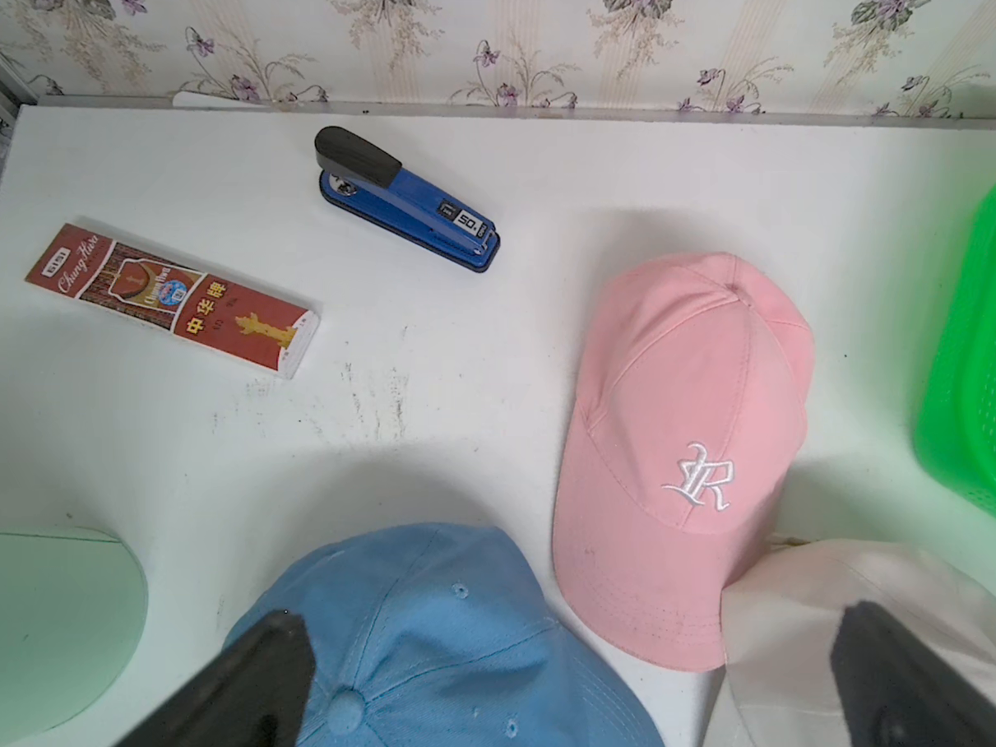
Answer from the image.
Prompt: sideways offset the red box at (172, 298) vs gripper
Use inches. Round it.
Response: Left 12 inches

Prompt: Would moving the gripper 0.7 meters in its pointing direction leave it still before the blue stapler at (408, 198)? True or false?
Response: False

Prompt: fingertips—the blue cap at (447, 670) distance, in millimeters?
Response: 215 millimeters

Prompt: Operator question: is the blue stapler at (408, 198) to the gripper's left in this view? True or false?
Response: True

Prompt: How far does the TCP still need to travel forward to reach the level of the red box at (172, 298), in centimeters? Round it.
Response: 30 centimeters

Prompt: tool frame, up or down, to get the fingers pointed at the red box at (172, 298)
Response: Down

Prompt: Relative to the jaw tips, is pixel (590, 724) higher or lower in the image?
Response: Lower

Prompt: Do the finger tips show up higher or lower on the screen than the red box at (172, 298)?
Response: Lower

